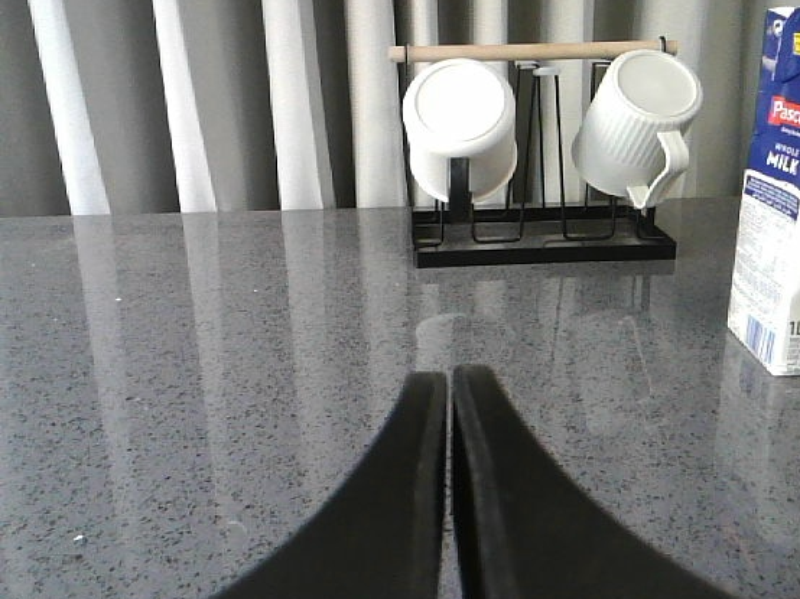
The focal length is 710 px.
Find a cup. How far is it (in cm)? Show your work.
Location: (630, 152)
Edges: (610, 194), (675, 58)
Size in the image = √((675 - 610)² + (194 - 58)²) = 151 px
Actual size ≈ 11.7 cm
Distance = focal length × actual size / size in the image = 710 × 11.7 / 151 = 55.0 cm
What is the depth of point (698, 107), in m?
0.529
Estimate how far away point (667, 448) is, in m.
0.345
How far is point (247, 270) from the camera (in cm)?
59.3
